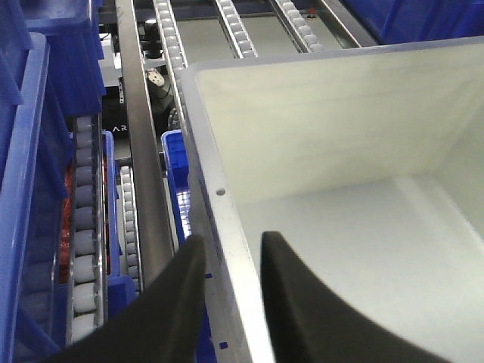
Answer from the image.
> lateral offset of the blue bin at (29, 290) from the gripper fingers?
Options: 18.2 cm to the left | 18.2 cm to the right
18.2 cm to the left
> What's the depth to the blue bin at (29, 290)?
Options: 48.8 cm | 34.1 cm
34.1 cm
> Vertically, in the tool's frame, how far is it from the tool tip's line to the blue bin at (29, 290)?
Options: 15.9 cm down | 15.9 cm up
15.9 cm down
